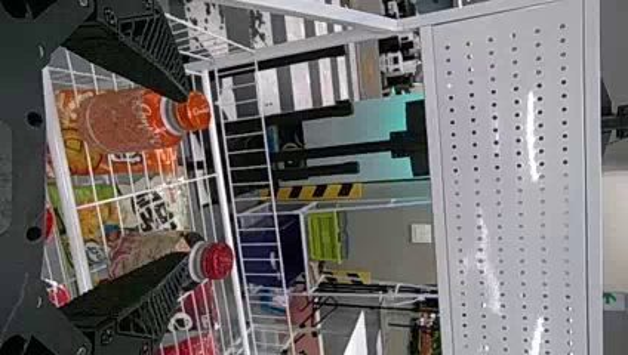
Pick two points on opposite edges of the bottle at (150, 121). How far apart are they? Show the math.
True size ~ 13.7 cm
Edge pixels: (77, 121), (209, 121)
Apparent size = 209 - 77 = 132 px
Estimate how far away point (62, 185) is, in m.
0.322
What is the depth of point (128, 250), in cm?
33.0
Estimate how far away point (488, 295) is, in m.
0.439
